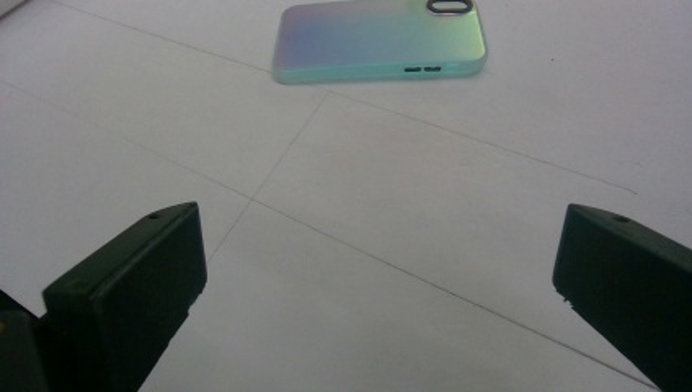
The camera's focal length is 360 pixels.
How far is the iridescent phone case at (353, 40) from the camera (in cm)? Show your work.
Actual size ≈ 14.9 cm
Edges: (276, 44), (483, 35)
Size in pixels = √((483 - 276)² + (44 - 35)²) = 207 px
Depth = focal length × actual size / size in pixels = 360 × 14.9 / 207 = 25.9 cm
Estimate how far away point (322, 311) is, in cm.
17.4
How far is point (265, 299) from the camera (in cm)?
18.0
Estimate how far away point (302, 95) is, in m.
0.24
